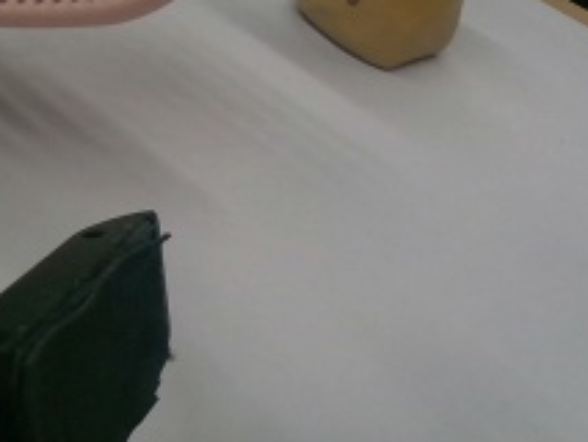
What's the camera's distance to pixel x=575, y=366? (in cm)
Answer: Approx. 17.7 centimeters
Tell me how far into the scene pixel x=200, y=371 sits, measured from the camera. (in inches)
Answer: Approx. 6.2 inches
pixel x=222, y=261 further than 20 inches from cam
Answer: No
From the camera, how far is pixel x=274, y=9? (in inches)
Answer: Approx. 11.9 inches
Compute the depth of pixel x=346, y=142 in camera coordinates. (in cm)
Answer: Approx. 23.6 centimeters
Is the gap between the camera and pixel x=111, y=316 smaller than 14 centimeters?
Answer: Yes
